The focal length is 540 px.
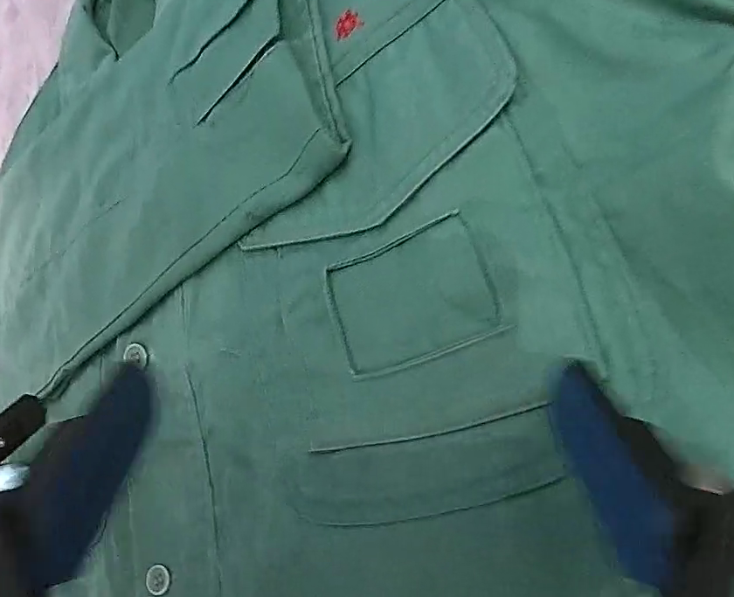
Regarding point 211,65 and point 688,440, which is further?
point 211,65

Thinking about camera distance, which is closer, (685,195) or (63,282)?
(685,195)

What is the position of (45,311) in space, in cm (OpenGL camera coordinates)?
(-19.8, -1.4, -29.3)

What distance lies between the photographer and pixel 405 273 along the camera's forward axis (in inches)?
7.00

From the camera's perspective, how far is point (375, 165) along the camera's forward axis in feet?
0.60

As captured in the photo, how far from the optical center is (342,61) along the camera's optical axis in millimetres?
189

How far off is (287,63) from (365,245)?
8.3 cm

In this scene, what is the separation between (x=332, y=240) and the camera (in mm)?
189

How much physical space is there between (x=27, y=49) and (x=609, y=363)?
1.736 ft

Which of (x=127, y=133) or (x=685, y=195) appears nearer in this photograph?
(x=685, y=195)

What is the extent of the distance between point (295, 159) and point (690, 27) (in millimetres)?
145

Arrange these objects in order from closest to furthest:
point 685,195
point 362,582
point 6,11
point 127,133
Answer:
point 685,195
point 362,582
point 127,133
point 6,11

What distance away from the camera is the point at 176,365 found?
224 mm

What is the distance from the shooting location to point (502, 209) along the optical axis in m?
0.16

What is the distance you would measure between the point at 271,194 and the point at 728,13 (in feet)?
0.57

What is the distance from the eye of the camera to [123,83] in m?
0.27

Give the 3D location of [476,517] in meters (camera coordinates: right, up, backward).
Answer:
(0.034, -0.070, -0.158)

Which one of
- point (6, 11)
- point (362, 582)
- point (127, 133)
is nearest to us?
point (362, 582)

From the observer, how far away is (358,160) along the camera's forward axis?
187 mm

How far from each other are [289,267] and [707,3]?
170mm

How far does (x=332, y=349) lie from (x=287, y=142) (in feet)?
0.26

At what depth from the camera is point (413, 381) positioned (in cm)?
17.3

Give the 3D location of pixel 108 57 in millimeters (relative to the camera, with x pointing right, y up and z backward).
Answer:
(-166, 149, -289)
